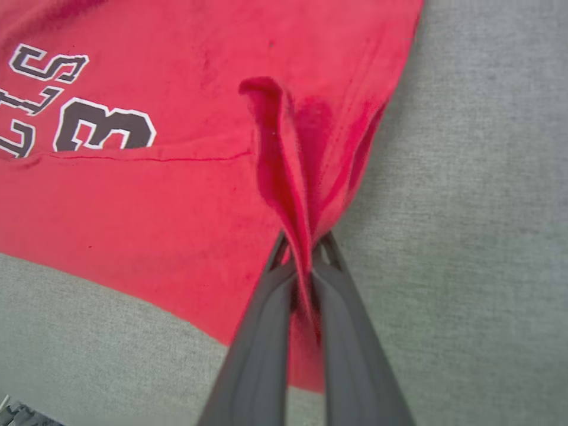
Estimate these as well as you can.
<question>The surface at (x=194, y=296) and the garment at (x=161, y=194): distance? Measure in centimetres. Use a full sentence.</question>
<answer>The distance of the surface at (x=194, y=296) from the garment at (x=161, y=194) is about 6.0 cm.</answer>
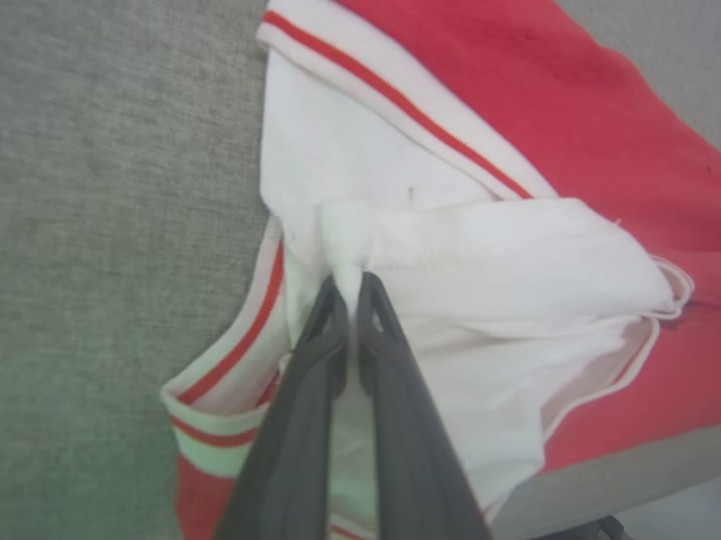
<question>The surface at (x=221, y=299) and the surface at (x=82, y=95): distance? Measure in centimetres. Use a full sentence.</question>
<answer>The distance of the surface at (x=221, y=299) from the surface at (x=82, y=95) is about 5.7 cm.</answer>
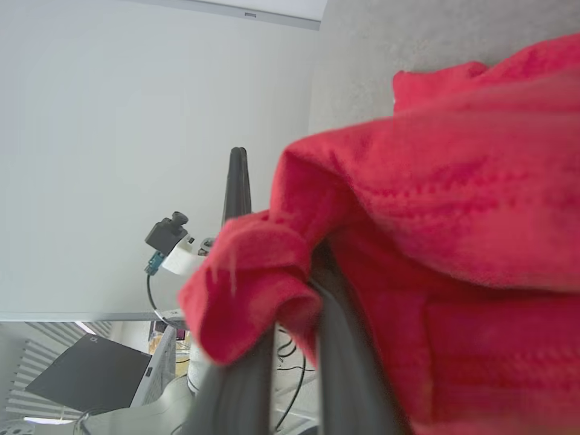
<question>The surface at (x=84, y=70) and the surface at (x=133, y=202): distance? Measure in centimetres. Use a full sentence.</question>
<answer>The distance of the surface at (x=84, y=70) from the surface at (x=133, y=202) is about 33.0 cm.</answer>
